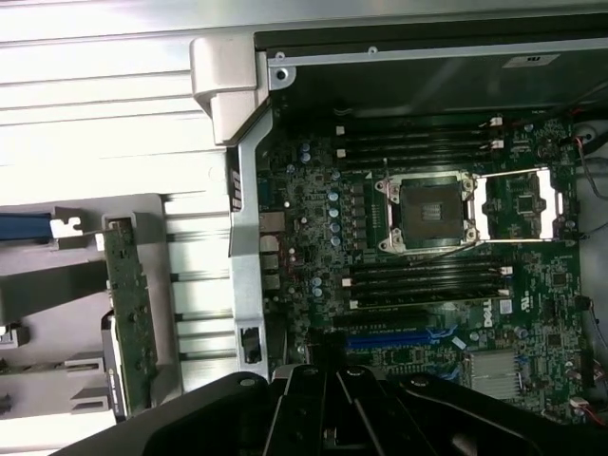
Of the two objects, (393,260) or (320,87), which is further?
(393,260)

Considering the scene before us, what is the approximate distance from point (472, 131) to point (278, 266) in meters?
0.22

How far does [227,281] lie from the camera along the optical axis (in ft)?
1.21

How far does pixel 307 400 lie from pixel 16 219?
11.78 inches

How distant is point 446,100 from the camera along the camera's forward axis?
1.031 feet

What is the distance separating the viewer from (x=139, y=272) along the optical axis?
332 millimetres

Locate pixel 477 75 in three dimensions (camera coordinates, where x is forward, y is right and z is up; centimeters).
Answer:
(26.0, 12.2, 11.0)

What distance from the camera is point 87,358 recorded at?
34.2cm

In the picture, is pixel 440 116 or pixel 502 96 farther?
pixel 440 116

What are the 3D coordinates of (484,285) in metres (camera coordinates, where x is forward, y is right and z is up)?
(0.351, 0.172, -0.050)

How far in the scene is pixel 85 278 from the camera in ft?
1.09

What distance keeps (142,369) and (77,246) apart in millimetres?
131

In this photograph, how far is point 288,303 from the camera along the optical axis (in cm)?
35.2

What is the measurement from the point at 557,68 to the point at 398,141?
0.13m

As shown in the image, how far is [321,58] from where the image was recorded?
0.656 feet

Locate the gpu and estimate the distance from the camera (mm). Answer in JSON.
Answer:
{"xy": [128, 313], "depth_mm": 305}

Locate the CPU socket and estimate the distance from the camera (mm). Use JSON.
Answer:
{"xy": [427, 214], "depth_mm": 350}

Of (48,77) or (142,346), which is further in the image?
(48,77)

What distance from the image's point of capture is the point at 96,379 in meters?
0.36
